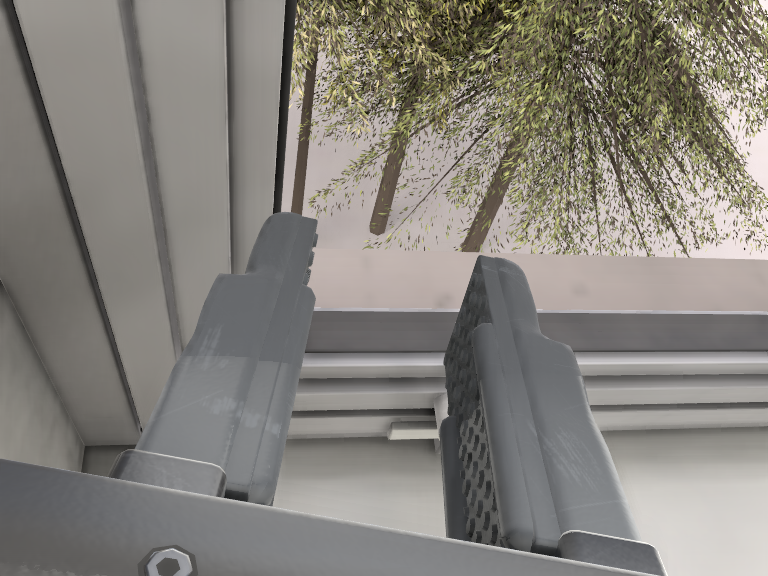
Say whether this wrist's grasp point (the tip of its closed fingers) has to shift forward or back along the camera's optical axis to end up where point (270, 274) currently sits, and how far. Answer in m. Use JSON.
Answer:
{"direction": "back", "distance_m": 0.033}

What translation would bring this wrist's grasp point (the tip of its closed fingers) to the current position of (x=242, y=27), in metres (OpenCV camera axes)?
(-0.044, -0.082, 0.065)

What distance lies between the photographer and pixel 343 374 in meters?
0.431

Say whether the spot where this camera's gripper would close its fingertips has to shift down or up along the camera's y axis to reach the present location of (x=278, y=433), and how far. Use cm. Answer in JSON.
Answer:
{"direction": "down", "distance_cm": 1.8}

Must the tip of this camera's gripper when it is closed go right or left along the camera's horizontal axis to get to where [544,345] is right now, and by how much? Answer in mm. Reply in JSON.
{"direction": "right", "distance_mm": 27}

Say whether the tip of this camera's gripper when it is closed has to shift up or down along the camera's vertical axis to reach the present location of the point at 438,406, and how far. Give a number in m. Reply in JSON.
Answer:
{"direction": "down", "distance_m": 0.074}

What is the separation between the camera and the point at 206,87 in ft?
0.737

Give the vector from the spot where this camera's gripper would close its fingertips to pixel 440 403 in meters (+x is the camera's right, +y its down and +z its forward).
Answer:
(0.035, 0.072, 0.289)

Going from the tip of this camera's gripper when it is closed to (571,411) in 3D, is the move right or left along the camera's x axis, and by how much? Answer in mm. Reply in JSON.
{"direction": "right", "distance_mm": 28}

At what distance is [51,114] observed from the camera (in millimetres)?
223

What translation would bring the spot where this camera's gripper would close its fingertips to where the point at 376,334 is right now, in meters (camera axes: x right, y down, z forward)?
(-0.005, 0.028, 0.279)

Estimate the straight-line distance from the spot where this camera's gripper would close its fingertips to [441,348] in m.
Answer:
0.286

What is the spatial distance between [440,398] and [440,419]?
14 mm

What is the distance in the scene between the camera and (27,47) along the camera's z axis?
0.202m

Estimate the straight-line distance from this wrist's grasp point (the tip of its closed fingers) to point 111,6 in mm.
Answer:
116

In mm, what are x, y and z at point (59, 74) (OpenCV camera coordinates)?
(-97, -64, 211)

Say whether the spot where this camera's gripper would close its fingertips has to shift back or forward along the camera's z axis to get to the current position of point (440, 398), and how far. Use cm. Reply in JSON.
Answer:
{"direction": "forward", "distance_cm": 29.0}

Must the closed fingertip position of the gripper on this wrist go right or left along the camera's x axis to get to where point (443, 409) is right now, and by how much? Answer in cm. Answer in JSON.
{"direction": "right", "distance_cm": 3.7}
